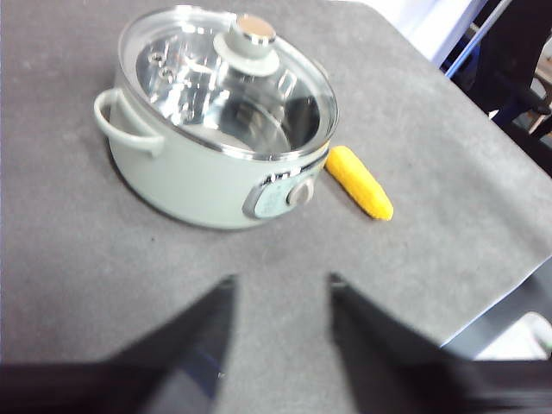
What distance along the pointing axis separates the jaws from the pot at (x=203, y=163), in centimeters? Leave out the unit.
23.6

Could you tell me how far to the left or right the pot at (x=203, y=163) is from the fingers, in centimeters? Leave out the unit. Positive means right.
-7.3

